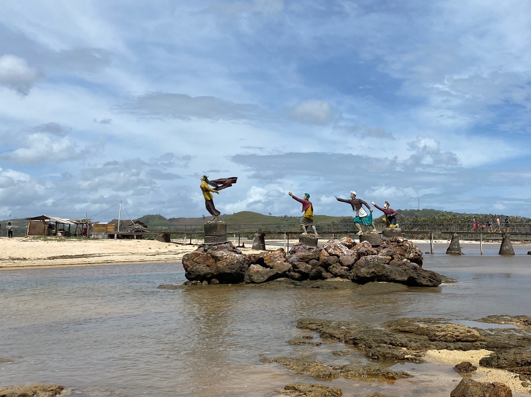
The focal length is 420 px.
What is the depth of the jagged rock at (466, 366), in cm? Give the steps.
Edges: (452, 368), (476, 367)
Actual size ≈ 32.9 cm
Apparent size = √((476 - 452)² + (368 - 367)²) = 24 px
Depth = focal length × actual size / apparent size = 420 × 32.9 / 24 = 575.8 cm
